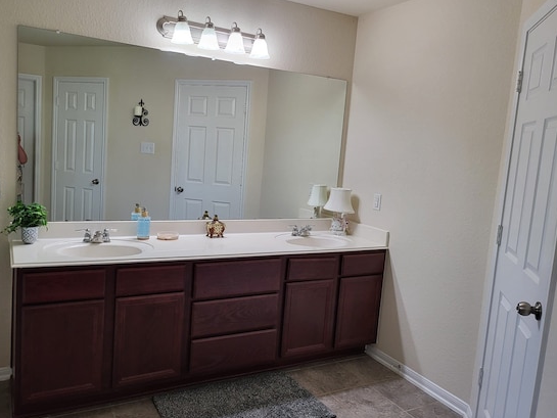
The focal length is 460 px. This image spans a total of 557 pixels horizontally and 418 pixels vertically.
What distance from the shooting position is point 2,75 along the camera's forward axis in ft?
7.60

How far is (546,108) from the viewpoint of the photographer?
5.98 ft

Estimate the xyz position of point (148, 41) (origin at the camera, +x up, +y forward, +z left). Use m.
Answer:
(1.00, 2.69, 0.78)

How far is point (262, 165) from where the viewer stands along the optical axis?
318 cm

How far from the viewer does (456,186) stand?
2640mm

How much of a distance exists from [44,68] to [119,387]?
5.74 feet

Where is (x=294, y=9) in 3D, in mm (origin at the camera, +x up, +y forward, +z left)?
(1380, 3158, -112)

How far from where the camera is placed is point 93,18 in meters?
2.50

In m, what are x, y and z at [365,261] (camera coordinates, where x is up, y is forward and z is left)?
(-0.35, 3.06, -0.58)

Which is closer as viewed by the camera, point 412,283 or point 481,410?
point 481,410

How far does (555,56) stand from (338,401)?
200 centimetres

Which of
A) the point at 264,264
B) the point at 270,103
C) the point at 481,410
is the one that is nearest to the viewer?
the point at 481,410

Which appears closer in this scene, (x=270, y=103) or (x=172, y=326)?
(x=172, y=326)

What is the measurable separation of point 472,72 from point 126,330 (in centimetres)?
232

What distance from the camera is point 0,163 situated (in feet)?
7.72

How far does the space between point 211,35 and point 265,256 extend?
137 cm

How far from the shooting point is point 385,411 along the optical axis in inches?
101

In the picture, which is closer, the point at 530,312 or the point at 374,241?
the point at 530,312

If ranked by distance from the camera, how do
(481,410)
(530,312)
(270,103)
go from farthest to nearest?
(270,103) → (481,410) → (530,312)

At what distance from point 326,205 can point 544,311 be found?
1.91 meters

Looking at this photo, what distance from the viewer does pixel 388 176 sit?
310cm

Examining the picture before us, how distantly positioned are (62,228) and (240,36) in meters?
1.60

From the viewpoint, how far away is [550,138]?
69.0 inches
